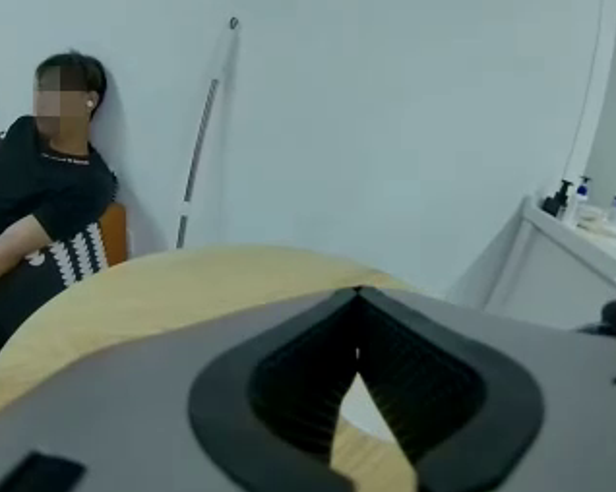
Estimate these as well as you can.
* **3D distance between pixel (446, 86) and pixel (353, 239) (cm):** 52.3
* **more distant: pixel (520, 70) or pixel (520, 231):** pixel (520, 231)
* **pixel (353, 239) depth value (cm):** 88.8
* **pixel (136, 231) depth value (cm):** 94.7
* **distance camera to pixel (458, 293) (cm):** 97.9
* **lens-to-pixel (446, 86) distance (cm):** 63.8
